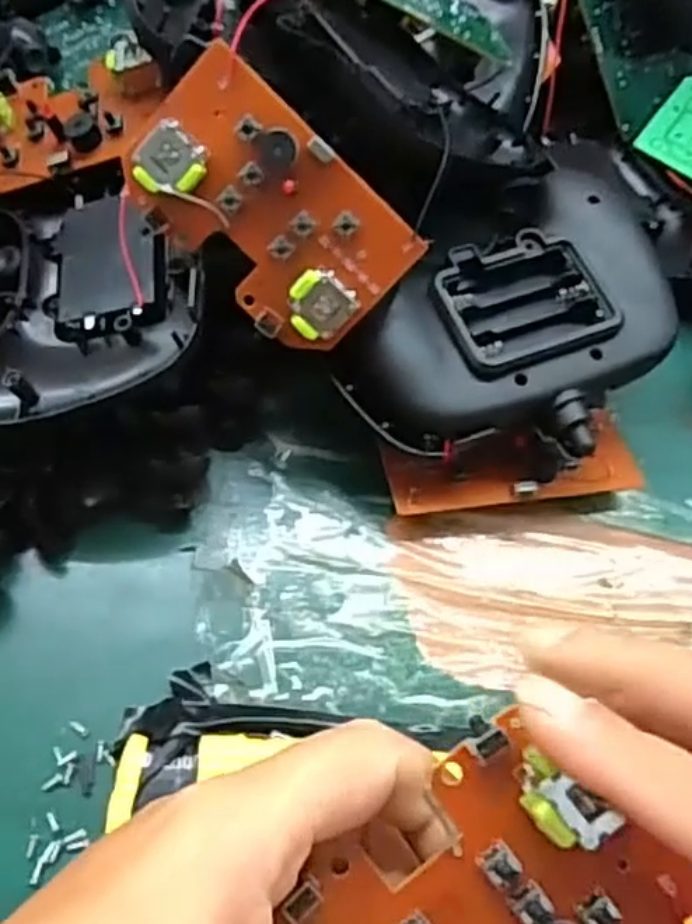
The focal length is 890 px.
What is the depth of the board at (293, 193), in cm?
28.3
